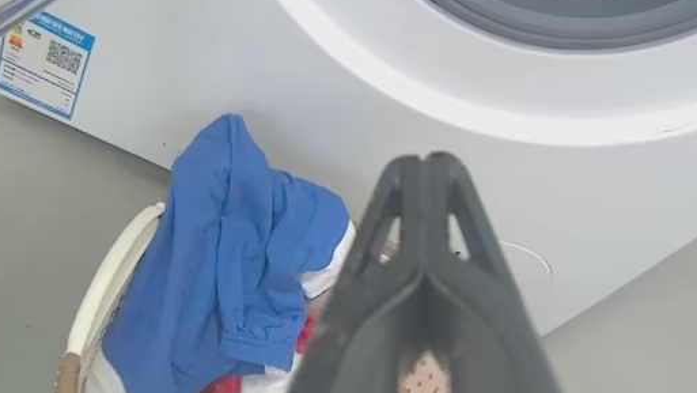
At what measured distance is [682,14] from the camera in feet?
1.48

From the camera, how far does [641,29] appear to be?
0.47 meters

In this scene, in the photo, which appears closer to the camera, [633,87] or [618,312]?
[633,87]

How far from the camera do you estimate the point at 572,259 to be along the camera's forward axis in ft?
2.09

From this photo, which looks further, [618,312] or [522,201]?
[618,312]

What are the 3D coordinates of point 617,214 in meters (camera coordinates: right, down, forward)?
(0.240, 0.017, 0.578)

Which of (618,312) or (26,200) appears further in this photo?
(618,312)

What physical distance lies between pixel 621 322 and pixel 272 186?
1.857 feet

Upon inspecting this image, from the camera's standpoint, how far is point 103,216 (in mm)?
634

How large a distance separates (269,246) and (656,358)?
0.60 metres

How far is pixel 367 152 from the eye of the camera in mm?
583

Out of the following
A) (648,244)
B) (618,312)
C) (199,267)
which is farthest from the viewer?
(618,312)

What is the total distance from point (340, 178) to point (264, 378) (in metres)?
0.18

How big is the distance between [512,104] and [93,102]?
1.196 feet

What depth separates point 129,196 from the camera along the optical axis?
654 millimetres

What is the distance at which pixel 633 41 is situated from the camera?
18.63 inches

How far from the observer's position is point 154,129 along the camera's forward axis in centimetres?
62.0

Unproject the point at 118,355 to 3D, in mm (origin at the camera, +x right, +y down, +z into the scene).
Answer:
(-155, 108, 488)

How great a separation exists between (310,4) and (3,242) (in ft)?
1.05

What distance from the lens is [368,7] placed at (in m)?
0.50

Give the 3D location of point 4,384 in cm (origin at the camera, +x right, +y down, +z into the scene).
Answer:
(-24.8, 13.5, 52.8)

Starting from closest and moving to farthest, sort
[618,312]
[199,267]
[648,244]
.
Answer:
[199,267] → [648,244] → [618,312]

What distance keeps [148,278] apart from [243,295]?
0.07m
